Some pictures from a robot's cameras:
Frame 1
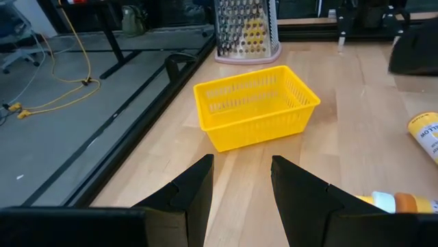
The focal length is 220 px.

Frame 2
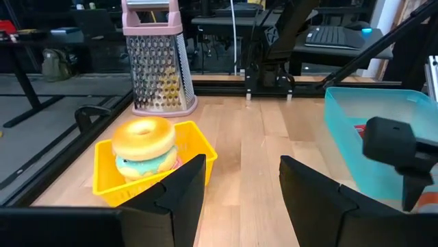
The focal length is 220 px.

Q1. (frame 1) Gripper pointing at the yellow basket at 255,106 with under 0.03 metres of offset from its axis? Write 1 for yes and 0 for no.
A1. 0

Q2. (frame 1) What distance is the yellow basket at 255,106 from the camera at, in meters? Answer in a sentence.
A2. Looking through the camera, the yellow basket at 255,106 is about 0.374 metres away.

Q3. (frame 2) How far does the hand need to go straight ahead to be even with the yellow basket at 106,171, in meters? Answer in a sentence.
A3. Moving straight along its axis, the tool tip reaches the level of the yellow basket at 106,171 after 0.166 metres.

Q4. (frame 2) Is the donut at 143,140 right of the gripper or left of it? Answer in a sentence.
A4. Compared with the jaws, the donut at 143,140 is off to the left.

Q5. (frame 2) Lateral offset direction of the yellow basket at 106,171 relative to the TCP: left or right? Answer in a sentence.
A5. In the photo, the yellow basket at 106,171 is found to the left of the gripper.

